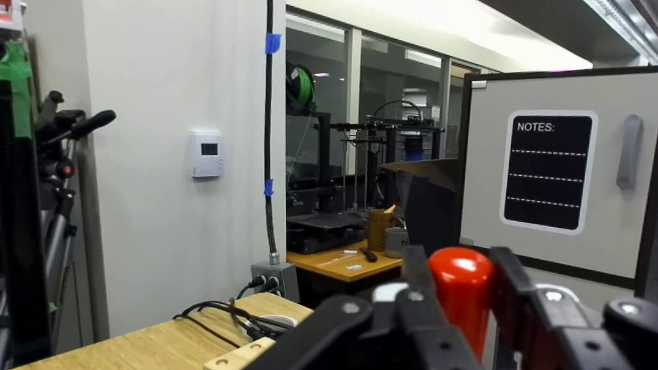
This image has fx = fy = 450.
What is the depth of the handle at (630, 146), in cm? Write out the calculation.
Real size ≈ 9.6 cm
Endpoints: (625, 189), (634, 114)
Size in the image = √((634 − 625)² + (189 − 114)²) = 76 px
Distance = focal length × real size / size in the image = 450 × 9.6 / 76 = 56.8 cm
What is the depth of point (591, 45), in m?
4.864
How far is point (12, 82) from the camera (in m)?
0.719
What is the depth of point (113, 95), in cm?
99.7
